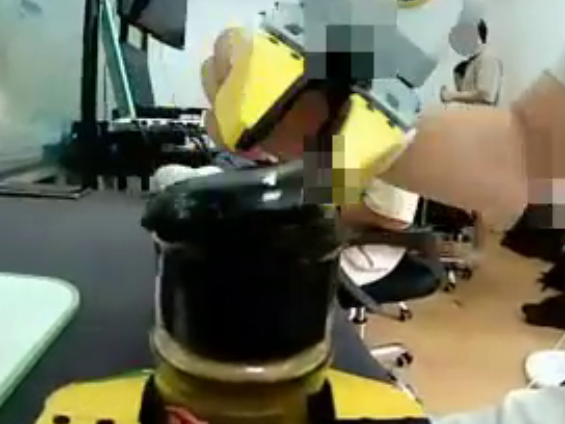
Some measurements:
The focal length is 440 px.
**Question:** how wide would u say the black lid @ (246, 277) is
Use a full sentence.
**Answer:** In reality, the black lid @ (246, 277) is 3.5 centimetres wide.

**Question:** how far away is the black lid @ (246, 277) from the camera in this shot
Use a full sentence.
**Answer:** Relative to the camera, the black lid @ (246, 277) sits at a depth of 7.7 centimetres.

